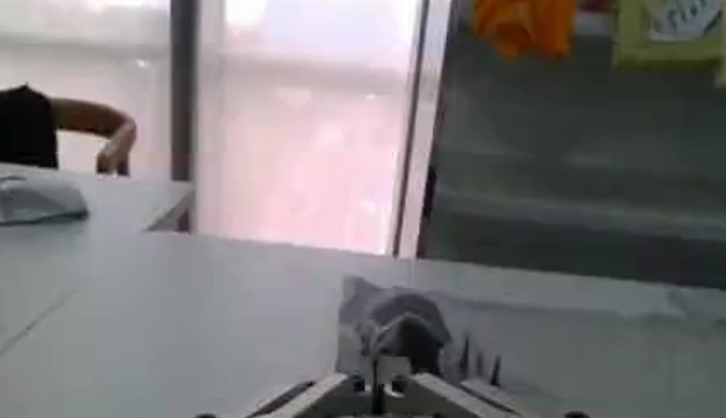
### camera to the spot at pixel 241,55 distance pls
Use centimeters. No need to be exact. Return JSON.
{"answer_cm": 168}

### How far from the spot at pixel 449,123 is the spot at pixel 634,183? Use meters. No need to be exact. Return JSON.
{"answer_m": 0.47}

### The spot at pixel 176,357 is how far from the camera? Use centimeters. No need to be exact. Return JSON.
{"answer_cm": 39}

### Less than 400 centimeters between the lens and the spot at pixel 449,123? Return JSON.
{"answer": true}

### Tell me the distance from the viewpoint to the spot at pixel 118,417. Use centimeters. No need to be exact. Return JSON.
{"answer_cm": 32}

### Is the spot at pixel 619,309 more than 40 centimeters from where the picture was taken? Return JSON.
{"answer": true}

